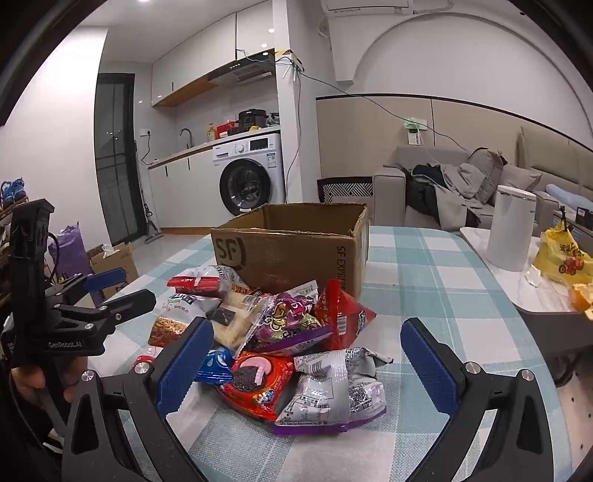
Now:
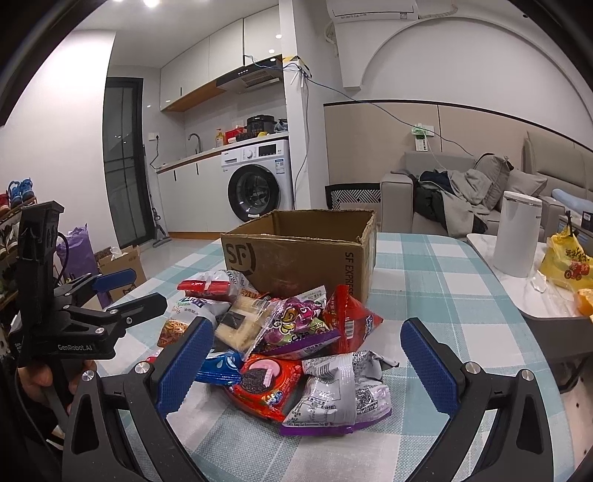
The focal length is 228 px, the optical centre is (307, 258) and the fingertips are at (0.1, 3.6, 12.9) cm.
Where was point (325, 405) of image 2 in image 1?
[318, 404]
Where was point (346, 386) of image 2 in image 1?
[339, 384]
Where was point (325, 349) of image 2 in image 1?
[318, 345]
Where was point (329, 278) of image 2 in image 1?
[320, 272]
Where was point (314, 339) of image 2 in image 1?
[305, 336]
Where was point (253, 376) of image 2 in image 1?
[244, 374]
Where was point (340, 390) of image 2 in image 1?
[333, 389]
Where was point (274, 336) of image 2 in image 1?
[265, 333]
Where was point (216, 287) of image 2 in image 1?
[206, 283]
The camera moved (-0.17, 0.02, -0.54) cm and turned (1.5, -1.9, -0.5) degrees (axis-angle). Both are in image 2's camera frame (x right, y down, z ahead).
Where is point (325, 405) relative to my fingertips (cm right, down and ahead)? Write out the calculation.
Same point in image 1: (318, 404)
Lens distortion: too large to triangulate
Depth ≈ 13.4 cm
Right of the camera ≈ 1.2 cm
Down from the camera ≈ 10.2 cm
Offset = (right, down, depth) - fingertips = (1.2, 10.2, 13.4) - (0.1, 3.6, 12.9) = (1.1, 6.6, 0.5) cm
Between the fingers? no
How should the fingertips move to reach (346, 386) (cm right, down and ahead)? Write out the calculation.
Same point in image 1: (339, 384)
Lens distortion: too large to triangulate
Depth ≈ 13.5 cm
Right of the camera ≈ 2.6 cm
Down from the camera ≈ 8.7 cm
Offset = (right, down, depth) - fingertips = (2.6, 8.7, 13.5) - (0.1, 3.6, 12.9) = (2.5, 5.1, 0.6) cm
Between the fingers? no
